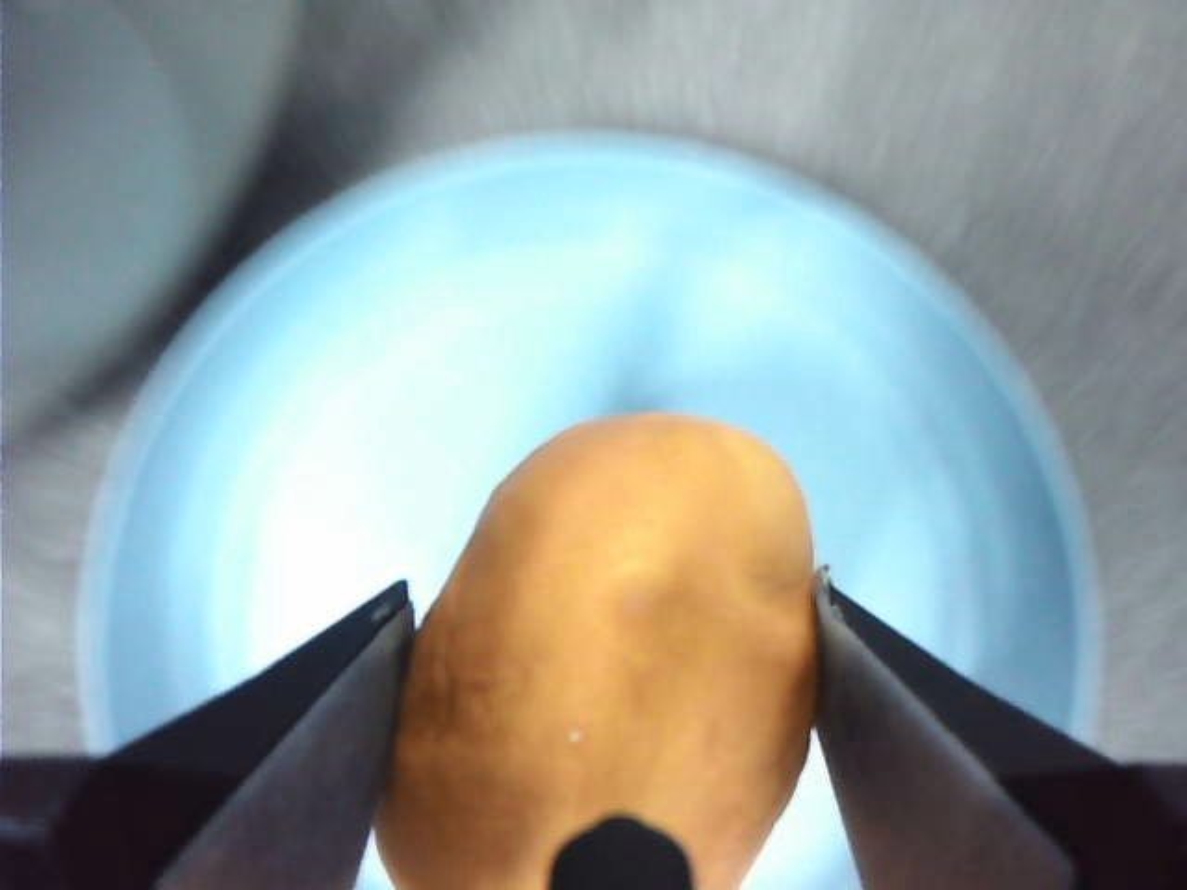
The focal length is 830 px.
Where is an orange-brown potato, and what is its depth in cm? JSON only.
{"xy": [616, 649], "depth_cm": 9.6}
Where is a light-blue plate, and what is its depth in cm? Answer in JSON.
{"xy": [496, 295], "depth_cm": 19.1}
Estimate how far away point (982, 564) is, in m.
0.189
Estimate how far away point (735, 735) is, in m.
0.099
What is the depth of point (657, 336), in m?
0.193
